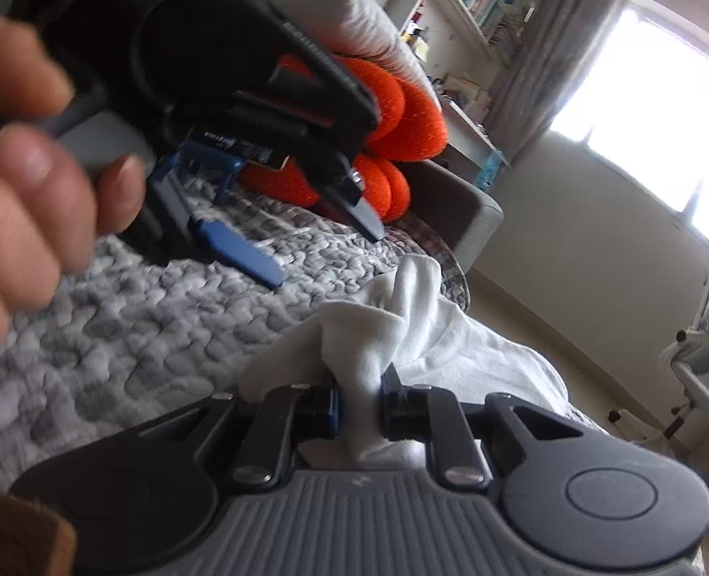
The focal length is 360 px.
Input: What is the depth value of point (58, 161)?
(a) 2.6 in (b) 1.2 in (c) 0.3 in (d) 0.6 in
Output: a
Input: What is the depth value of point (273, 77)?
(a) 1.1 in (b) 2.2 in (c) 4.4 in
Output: c
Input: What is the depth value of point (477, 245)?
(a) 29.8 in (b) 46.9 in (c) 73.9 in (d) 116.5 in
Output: a
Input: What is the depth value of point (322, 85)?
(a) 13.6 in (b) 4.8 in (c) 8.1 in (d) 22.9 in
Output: b
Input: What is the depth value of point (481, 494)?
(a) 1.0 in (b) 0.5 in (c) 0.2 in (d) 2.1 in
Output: d
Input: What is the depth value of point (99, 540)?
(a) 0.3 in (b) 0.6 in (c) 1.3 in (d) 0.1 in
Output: c
